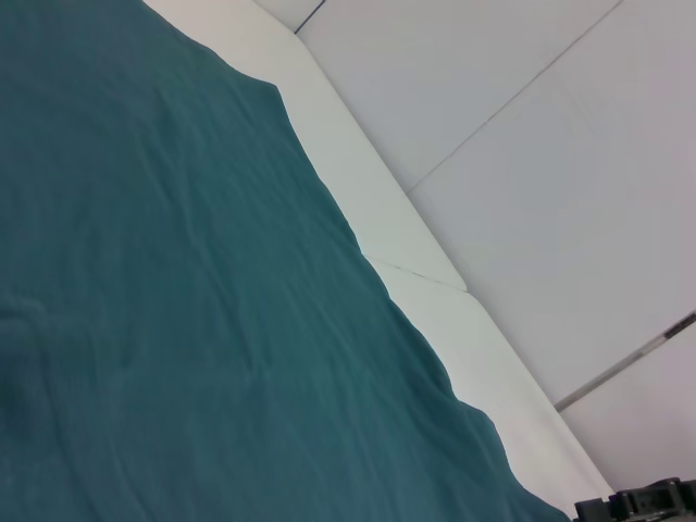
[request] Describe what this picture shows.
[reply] A large piece of dark teal cloth lies over a white surface, with pale panels separated by thin seams beside it and part of a black object in the bottom right corner.
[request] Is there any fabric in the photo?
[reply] Yes, there is.
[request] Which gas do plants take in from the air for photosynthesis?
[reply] Carbon dioxide
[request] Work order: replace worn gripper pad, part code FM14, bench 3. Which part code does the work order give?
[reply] The work order gives the part code FM14.
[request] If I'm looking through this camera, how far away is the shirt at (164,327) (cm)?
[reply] around 35.1 centimeters
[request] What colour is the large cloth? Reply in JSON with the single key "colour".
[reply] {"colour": "teal"}
